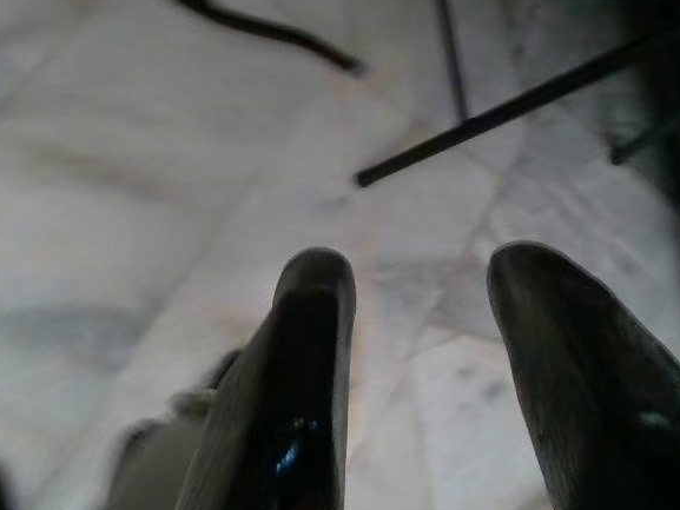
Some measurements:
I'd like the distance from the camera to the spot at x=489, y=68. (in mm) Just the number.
793
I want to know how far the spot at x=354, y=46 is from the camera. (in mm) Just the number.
780
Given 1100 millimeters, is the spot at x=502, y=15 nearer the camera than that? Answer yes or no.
yes
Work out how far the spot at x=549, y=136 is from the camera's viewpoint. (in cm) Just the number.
78.6
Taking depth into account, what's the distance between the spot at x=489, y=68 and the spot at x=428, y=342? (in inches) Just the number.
18.5
